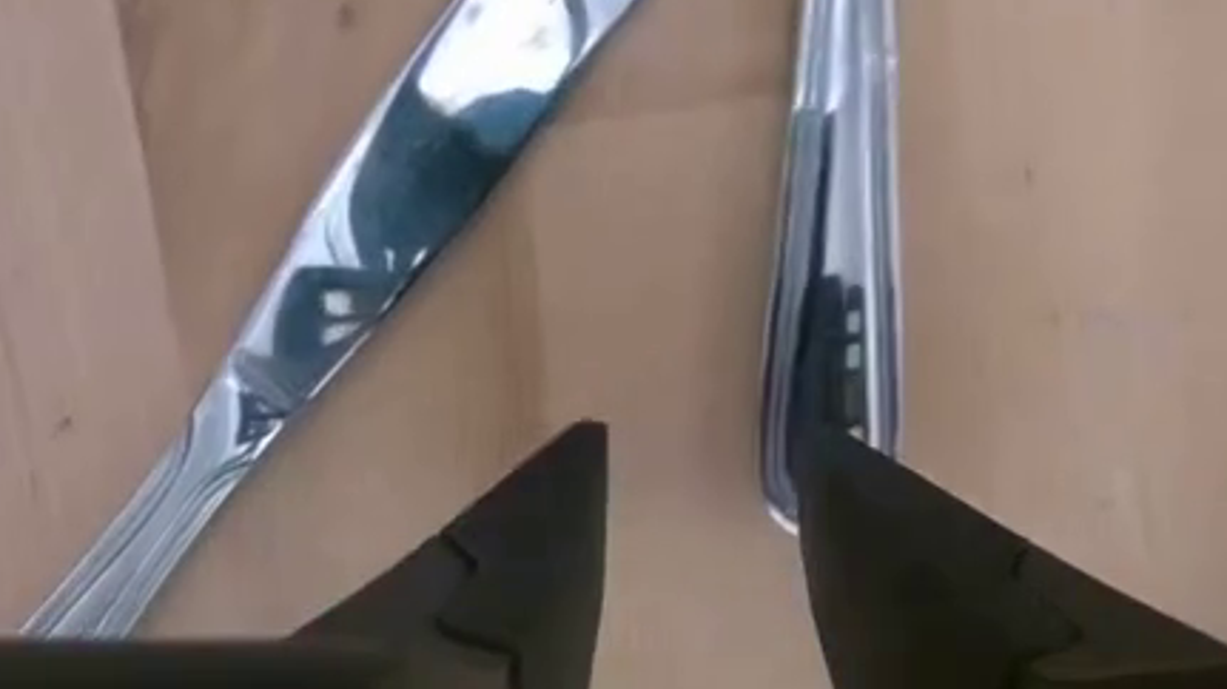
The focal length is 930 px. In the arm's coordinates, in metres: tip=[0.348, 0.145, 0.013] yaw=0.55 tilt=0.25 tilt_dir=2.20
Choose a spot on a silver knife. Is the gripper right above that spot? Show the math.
Silver knife: pixel (528, 24)
Spot straight below the gripper: (706, 413)
Gap right in the image ≈ -0.025 m
Gap up in the image ≈ 0.054 m
Image right, in the arm's axes = (cos(yaw), sin(yaw)) = (cos(0.55), sin(0.55)) = (0.853, 0.523)
Image up, in the arm's axes = (-sin(yaw), cos(yaw)) = (-0.523, 0.853)
Move = gap right · image right + gap up · image up = -0.025 · (0.853, 0.523) + 0.054 · (-0.523, 0.853) = (-0.050, 0.033) m
New position = tip + move = (0.348, 0.145) + (-0.050, 0.033) = (0.298, 0.178) m
Distance to move = √((-0.050)² + 0.033²) = 0.060 m
Lined up (within 0.02 m)? 0.060 ≥ 0.02, so no
